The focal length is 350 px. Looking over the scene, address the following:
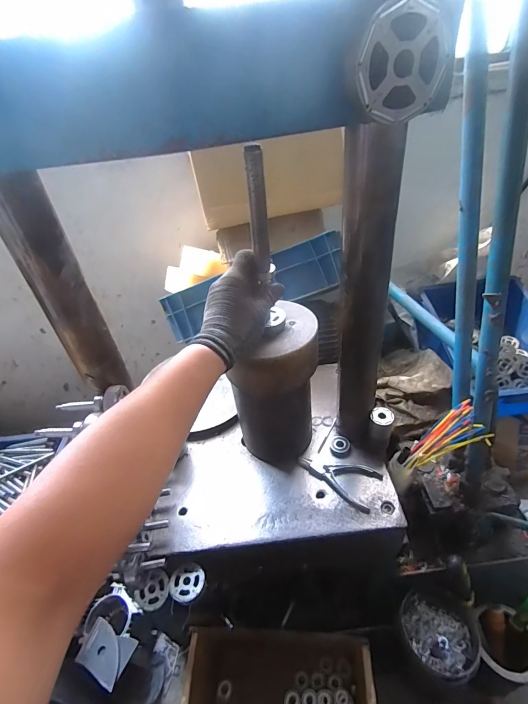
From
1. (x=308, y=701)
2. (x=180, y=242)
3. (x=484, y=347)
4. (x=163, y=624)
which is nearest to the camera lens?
(x=484, y=347)

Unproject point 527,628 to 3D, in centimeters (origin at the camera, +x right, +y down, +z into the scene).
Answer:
(48.1, 50.5, 64.4)

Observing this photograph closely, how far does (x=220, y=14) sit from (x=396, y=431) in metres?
0.729

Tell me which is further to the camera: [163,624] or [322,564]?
[163,624]

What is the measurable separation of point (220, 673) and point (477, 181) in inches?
38.44

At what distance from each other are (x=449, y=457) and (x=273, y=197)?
0.626m

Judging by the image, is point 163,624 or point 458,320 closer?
point 458,320

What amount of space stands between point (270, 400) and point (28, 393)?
112.9 cm

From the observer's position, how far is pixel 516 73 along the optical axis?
14.07 inches

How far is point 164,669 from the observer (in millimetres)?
756

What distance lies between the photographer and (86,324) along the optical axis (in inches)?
18.64

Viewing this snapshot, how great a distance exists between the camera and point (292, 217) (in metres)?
0.805

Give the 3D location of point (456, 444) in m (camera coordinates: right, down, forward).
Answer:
(0.320, 0.154, 0.584)

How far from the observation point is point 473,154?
45.6cm

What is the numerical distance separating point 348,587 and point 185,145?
784 mm

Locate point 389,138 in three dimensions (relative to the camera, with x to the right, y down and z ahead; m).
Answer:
(0.129, -0.220, 0.363)

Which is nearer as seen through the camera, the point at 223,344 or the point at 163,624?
the point at 223,344

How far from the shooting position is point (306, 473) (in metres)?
0.600

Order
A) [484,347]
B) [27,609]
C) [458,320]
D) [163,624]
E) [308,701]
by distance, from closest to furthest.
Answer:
[27,609] < [484,347] < [458,320] < [308,701] < [163,624]

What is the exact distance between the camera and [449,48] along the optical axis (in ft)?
0.900

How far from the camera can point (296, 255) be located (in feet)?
2.466

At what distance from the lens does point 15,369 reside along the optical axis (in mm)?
1225

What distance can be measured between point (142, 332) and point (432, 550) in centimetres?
97.6
